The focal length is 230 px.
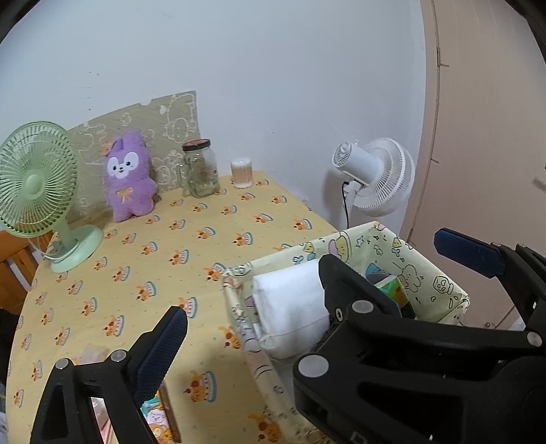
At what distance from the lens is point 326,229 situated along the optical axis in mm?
418

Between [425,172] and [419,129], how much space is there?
0.23 metres

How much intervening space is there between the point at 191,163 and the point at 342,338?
21.06 inches

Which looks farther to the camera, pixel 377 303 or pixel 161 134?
pixel 161 134

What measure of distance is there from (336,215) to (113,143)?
34.79 inches

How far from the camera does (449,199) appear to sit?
0.86 meters

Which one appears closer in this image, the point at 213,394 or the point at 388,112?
the point at 213,394

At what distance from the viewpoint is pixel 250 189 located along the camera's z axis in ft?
1.93

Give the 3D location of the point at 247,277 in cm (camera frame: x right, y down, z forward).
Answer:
(-2.3, 5.0, 19.9)

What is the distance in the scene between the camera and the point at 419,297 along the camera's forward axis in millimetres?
200

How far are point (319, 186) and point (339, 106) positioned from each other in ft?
1.06

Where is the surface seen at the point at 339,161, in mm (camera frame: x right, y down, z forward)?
(206, -193, 675)

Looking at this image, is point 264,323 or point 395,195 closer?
point 264,323

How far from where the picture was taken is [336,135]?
778mm

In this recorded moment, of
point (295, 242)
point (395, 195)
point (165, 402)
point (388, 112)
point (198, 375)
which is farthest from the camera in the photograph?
point (388, 112)

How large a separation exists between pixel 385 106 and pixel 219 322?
996 millimetres

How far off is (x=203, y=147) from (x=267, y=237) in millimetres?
280

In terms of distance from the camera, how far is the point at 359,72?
2.225 feet

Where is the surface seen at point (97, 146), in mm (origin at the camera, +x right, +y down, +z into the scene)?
(-472, -222, 457)

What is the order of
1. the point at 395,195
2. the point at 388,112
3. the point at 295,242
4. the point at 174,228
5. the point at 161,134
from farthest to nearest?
1. the point at 388,112
2. the point at 395,195
3. the point at 161,134
4. the point at 174,228
5. the point at 295,242

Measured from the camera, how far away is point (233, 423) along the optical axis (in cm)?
14.9

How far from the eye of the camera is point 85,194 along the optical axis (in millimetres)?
491

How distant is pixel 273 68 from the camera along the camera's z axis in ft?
1.88
